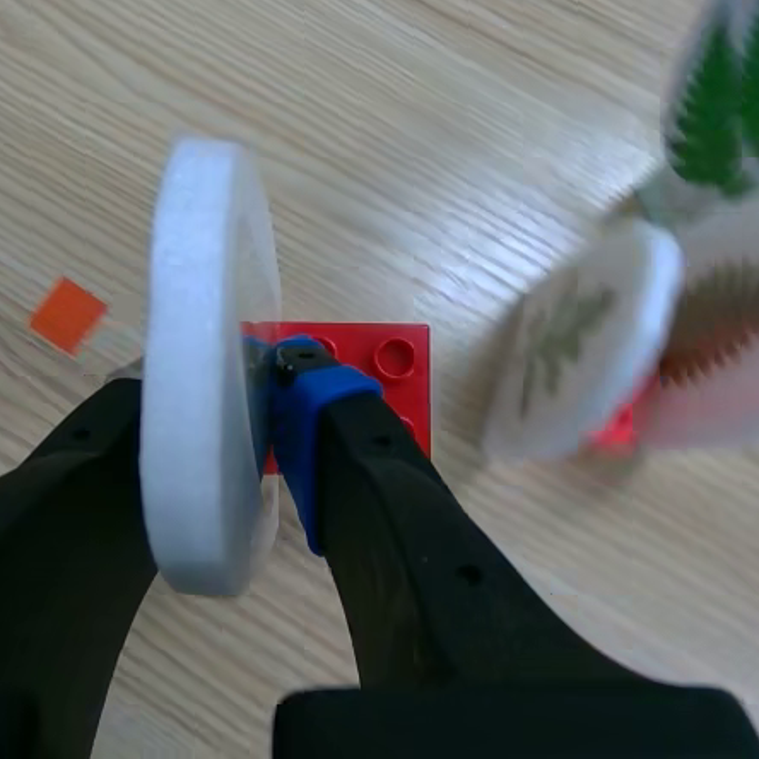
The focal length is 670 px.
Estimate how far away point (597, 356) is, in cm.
13.8
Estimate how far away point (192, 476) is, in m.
0.079
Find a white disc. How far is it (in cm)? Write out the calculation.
Pixel: (214, 284)
Endpoints: (206, 594), (214, 141)
Size in pixels = √((214 − 206)² + (594 − 141)²) = 453 px
Real size ≈ 6.0 cm
Depth = focal length × real size / size in pixels = 670 × 6.0 / 453 = 8.9 cm
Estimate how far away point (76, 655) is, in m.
0.086
